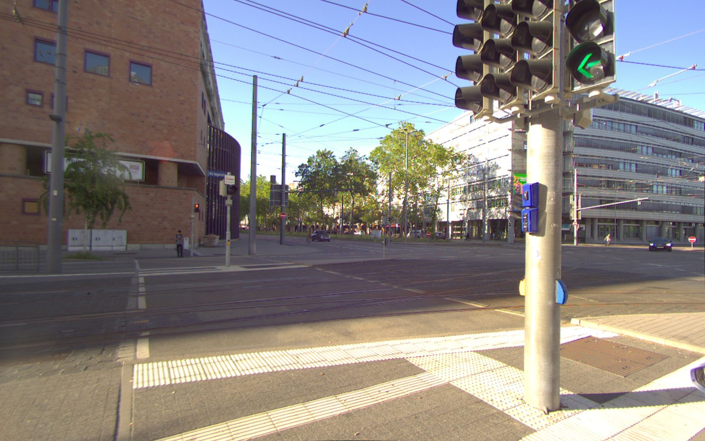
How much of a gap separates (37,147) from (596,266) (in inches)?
1295

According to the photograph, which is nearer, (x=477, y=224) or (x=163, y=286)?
(x=163, y=286)

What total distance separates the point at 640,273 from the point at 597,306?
8.04m

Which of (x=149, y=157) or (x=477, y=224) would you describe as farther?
(x=477, y=224)

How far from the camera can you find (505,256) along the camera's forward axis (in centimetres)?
2104

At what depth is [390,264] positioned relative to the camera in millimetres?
15466

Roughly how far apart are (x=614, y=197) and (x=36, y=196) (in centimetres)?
7627

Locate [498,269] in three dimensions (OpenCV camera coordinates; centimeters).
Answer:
(546, 171, 1372)

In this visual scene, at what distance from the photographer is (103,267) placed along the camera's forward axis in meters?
13.6

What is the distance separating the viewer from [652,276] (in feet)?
40.5

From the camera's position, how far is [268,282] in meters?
9.84

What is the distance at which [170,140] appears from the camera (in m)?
27.3

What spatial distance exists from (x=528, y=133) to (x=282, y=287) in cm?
714

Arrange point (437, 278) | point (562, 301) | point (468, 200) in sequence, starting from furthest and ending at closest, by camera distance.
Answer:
point (468, 200), point (437, 278), point (562, 301)

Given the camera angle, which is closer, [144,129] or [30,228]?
[30,228]

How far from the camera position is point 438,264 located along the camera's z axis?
15656 mm

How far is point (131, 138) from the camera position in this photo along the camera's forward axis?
25849mm

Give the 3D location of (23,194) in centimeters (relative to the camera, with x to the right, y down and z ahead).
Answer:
(-2070, -174, 2257)

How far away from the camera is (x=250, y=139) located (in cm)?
2432

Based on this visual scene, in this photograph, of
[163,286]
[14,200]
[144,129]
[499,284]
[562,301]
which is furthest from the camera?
[144,129]

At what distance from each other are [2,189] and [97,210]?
680 cm

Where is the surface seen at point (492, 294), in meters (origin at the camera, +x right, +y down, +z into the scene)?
(3.17, 1.58, 8.35)

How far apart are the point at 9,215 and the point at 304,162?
150 feet
